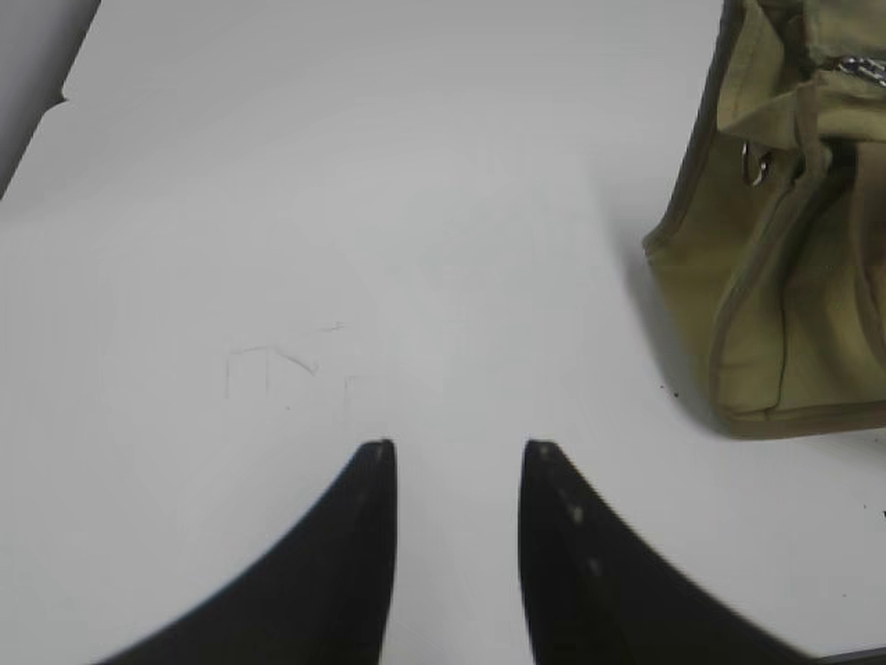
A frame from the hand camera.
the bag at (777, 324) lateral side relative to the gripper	right
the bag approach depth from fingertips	0.15 m
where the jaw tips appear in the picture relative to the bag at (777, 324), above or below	below
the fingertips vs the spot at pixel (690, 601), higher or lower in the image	higher
